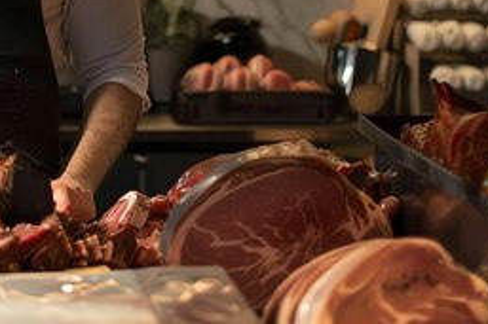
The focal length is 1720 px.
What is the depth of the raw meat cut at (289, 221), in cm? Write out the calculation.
Opposite edges: (161, 231), (392, 230)
True size ≈ 36.1 cm
Apparent size = √((392 - 161)² + (231 - 230)²) = 231 px
Distance from the camera = focal length · true size / apparent size = 1720 · 36.1 / 231 = 268.8 cm
